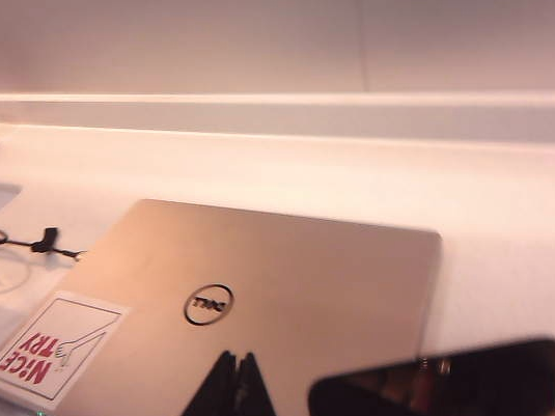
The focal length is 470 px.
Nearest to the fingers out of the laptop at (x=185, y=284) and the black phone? The black phone.
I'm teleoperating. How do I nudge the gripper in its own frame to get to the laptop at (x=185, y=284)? 80 mm left, 197 mm down, 236 mm forward.
